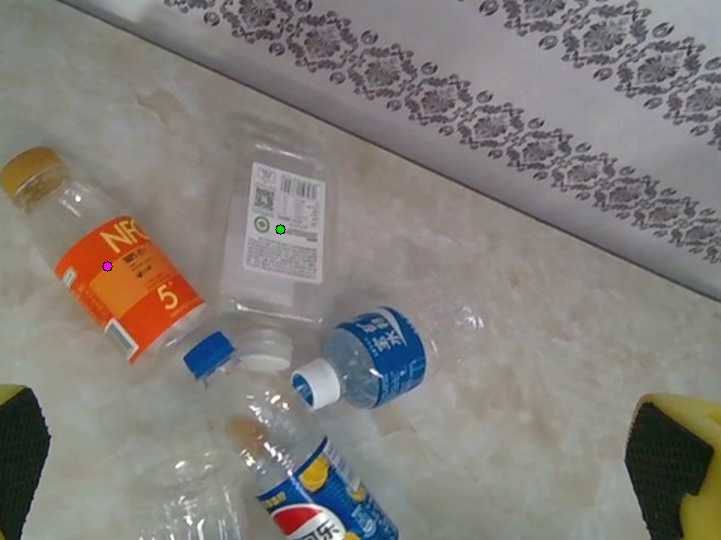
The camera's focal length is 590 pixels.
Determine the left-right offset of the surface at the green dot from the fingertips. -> 3.9 cm left
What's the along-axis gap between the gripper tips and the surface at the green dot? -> 30.6 cm
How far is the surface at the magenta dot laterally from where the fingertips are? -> 13.5 cm left
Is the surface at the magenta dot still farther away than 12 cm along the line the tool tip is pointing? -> yes
